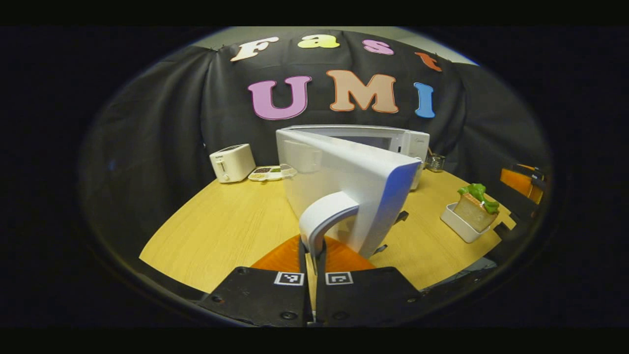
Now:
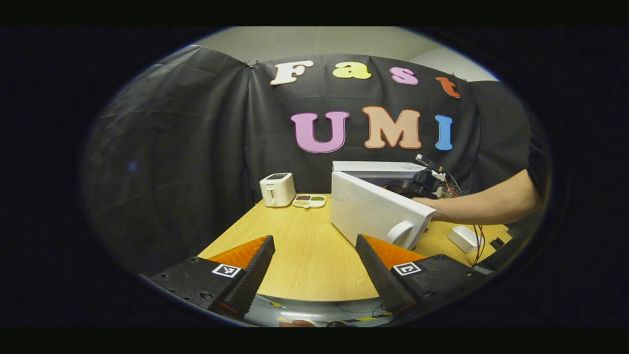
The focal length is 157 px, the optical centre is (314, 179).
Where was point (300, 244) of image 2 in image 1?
[244, 225]
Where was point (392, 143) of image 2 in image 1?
[363, 106]
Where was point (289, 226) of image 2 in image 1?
[238, 204]
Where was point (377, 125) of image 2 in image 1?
[344, 87]
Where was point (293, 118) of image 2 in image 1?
[250, 87]
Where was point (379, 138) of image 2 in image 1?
[347, 101]
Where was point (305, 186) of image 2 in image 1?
[266, 157]
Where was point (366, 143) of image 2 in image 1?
[332, 106]
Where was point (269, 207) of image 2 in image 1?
[222, 183]
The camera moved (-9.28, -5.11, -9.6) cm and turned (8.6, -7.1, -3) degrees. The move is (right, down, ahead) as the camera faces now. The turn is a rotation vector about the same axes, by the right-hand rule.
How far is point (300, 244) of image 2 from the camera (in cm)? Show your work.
Same point in image 1: (244, 225)
Lens distortion: too large to triangulate
Depth by eye ≈ 42.6 cm
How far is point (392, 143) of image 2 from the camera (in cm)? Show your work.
Same point in image 1: (363, 106)
Lens distortion: too large to triangulate
Depth by eye ≈ 76.7 cm
